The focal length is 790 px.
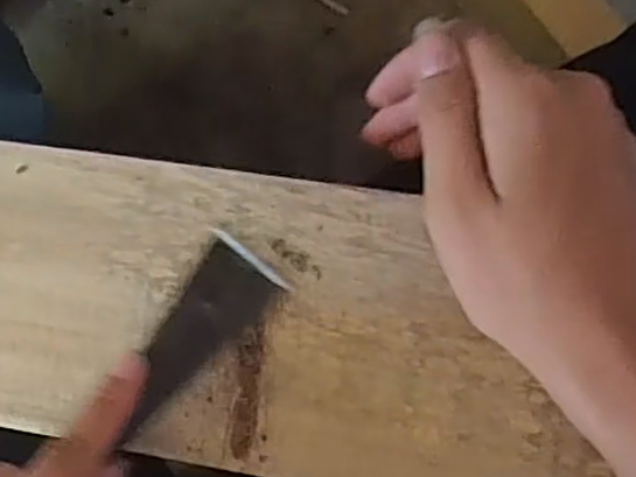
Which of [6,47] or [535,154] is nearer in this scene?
[535,154]

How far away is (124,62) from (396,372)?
0.362 meters

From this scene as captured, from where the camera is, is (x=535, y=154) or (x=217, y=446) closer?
(x=535, y=154)

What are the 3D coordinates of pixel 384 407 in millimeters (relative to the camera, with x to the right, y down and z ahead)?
(25, 67, 307)

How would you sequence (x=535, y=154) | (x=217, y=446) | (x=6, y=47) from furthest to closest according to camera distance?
1. (x=6, y=47)
2. (x=217, y=446)
3. (x=535, y=154)

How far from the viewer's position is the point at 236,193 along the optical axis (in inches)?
12.67

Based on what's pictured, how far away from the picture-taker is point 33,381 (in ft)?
1.037

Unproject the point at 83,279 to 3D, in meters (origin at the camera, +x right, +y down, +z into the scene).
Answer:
(-0.099, 0.017, 0.319)

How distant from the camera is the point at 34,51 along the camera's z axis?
22.01 inches

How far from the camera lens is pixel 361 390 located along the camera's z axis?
1.016 ft

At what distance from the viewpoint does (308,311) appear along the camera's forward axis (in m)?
0.313

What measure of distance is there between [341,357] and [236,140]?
30.0 centimetres

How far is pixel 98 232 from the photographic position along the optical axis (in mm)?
320

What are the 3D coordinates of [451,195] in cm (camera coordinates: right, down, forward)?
(4.2, -1.3, 26.9)

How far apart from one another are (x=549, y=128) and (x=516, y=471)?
0.129 m

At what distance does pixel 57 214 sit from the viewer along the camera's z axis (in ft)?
1.059

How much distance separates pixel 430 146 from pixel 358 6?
33.4cm

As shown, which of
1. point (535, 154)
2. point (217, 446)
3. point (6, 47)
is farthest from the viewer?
point (6, 47)

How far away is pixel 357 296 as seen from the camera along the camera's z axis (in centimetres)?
31.4

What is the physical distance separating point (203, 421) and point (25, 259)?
10.2 centimetres

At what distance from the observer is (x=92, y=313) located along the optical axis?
1.045 ft

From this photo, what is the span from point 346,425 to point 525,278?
9.4cm
